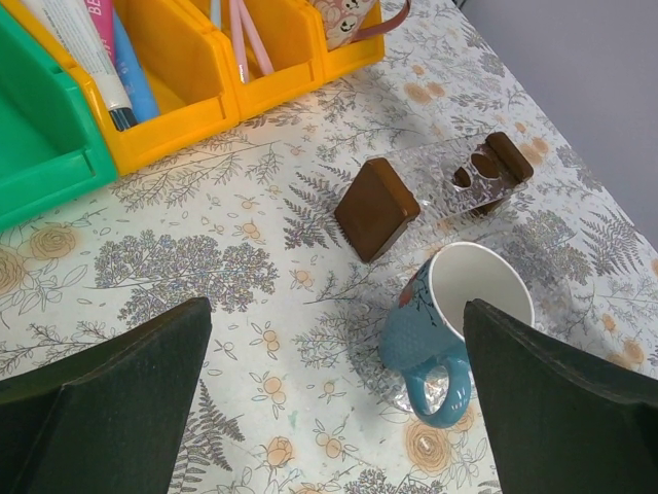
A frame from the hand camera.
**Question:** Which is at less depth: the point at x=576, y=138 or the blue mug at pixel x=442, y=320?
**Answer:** The blue mug at pixel x=442, y=320

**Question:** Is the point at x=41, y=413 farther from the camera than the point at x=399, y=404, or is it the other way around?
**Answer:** The point at x=399, y=404

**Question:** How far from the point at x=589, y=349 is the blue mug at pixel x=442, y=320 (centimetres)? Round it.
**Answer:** 29 centimetres

